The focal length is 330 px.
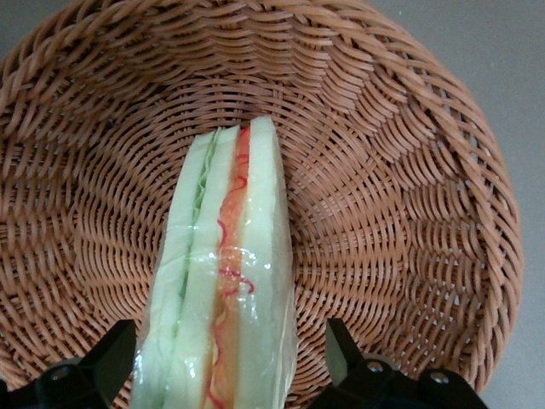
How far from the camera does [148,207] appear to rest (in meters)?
0.207

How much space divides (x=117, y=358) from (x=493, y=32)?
9.57 inches

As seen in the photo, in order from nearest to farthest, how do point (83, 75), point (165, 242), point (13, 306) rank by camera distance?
point (165, 242) → point (83, 75) → point (13, 306)

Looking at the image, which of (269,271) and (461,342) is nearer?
(269,271)

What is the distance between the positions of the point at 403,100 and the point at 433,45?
6.7 centimetres

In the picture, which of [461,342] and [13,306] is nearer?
[461,342]

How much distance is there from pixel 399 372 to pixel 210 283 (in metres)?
0.071

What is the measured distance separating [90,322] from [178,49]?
19.0 centimetres

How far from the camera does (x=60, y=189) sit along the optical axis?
8.04 inches

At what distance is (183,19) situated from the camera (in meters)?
0.149

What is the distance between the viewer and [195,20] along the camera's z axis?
0.150m

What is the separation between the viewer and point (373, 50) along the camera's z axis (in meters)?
0.135

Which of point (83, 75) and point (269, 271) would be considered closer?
point (269, 271)

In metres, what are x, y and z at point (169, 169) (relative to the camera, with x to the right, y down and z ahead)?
(-0.065, -0.024, 0.202)

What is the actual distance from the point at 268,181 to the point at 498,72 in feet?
0.490

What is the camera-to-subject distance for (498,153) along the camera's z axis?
0.140m

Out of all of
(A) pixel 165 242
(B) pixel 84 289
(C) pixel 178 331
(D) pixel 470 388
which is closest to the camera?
(D) pixel 470 388

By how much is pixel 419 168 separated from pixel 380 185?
25 mm

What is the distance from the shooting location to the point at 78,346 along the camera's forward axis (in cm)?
22.1

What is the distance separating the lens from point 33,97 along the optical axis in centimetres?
16.2

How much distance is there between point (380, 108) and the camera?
0.160 m

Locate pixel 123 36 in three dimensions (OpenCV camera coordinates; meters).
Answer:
(-0.071, -0.081, 0.153)

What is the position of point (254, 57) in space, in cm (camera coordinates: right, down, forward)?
(-1.1, -7.8, 16.9)
